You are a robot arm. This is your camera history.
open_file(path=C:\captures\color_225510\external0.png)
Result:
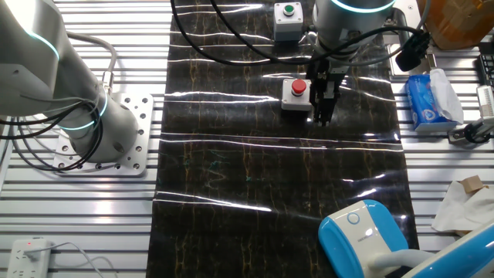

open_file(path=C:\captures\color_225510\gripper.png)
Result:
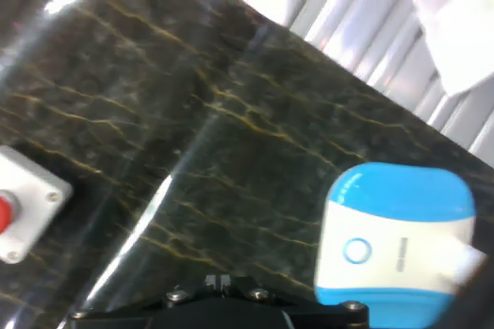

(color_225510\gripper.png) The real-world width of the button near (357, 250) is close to 2.7 centimeters.
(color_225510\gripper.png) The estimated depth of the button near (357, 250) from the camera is 42.3 centimeters.
